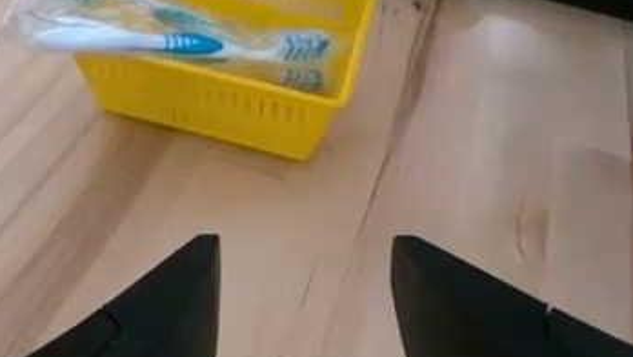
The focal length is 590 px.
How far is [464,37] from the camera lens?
428 millimetres

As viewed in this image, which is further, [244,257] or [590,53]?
[590,53]

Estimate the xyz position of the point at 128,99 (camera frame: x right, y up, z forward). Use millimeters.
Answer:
(-103, 43, 312)

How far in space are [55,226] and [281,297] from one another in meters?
0.11

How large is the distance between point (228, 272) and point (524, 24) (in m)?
0.31

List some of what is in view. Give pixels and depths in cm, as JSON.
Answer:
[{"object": "yellow tray", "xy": [215, 104], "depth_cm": 30.1}]

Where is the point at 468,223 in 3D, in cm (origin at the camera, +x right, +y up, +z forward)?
(7.8, -2.3, 31.6)

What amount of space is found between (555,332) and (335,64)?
26.8cm

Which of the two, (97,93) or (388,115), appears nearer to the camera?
(97,93)

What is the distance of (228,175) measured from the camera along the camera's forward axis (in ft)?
1.02

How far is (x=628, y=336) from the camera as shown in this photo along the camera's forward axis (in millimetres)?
287

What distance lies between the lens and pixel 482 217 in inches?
12.62

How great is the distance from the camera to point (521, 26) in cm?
44.9

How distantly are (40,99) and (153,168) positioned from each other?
0.284ft

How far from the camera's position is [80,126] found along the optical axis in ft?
1.04

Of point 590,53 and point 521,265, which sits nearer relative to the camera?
point 521,265

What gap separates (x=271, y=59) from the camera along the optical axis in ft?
1.02

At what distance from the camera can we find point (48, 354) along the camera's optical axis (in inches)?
2.46
